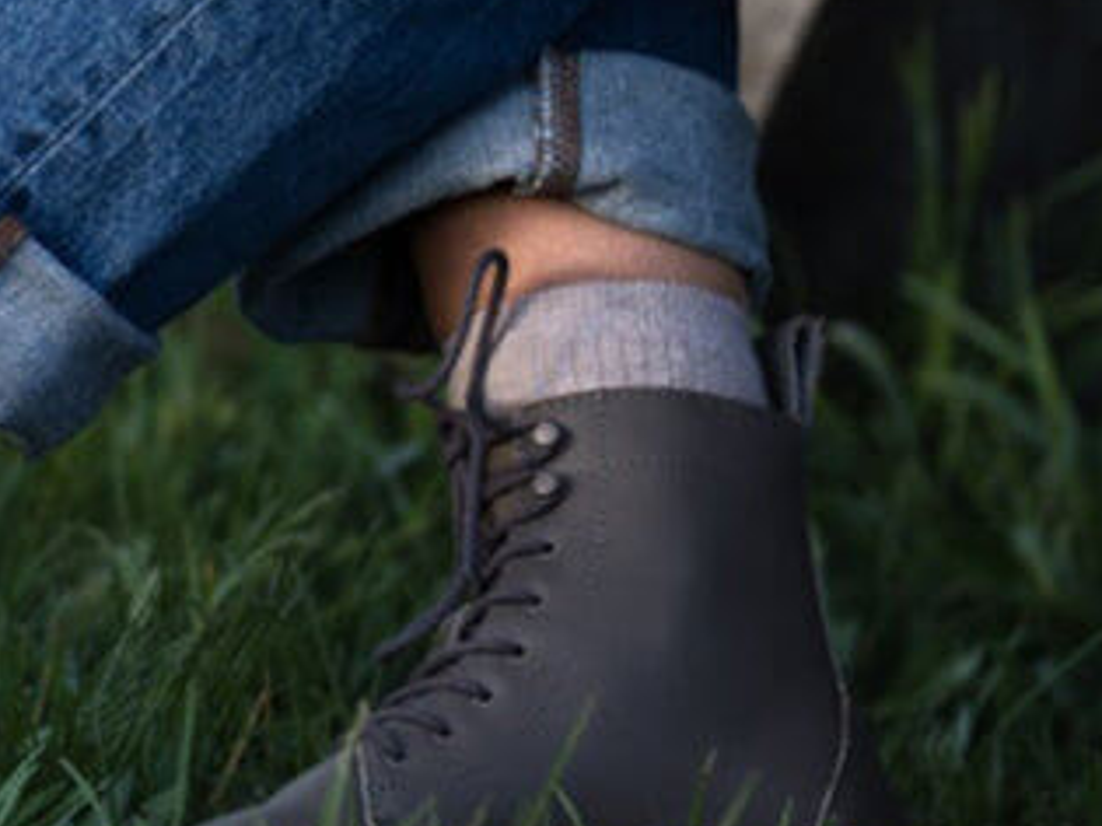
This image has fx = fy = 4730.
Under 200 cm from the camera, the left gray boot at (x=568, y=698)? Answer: Yes.
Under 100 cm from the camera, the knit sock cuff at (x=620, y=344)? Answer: No.
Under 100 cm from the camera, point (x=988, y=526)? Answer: No.
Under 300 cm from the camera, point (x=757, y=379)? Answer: Yes.
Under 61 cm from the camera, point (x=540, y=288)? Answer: No.
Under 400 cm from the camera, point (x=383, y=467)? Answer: Yes.
